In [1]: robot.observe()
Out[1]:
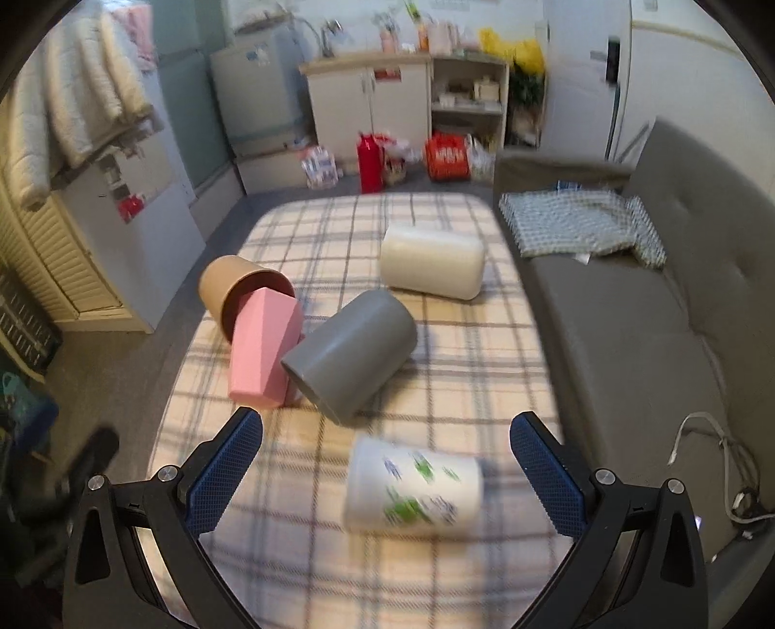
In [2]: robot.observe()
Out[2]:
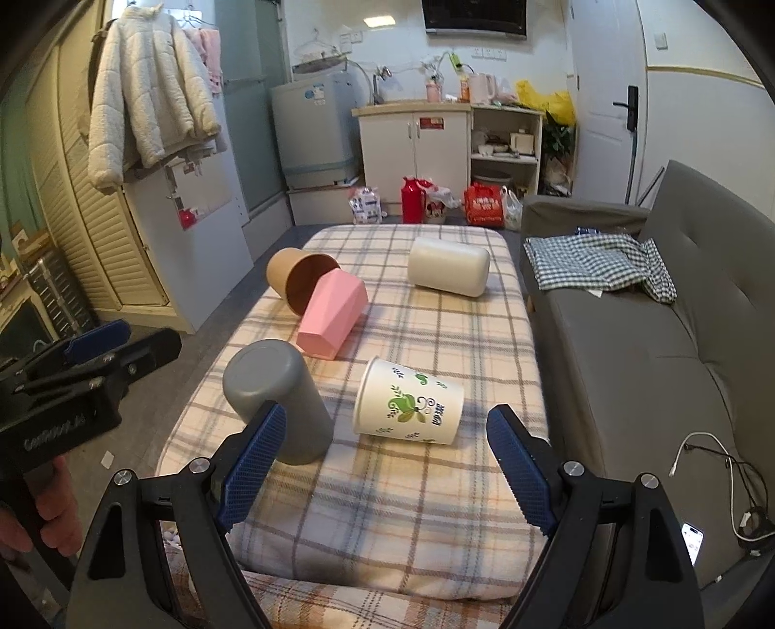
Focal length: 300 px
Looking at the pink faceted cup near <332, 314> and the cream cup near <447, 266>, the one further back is the cream cup.
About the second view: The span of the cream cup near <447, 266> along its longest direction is 10.7 cm.
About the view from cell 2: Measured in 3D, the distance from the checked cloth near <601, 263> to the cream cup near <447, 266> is 69.8 cm.
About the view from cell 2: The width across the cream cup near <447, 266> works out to 6.9 cm.
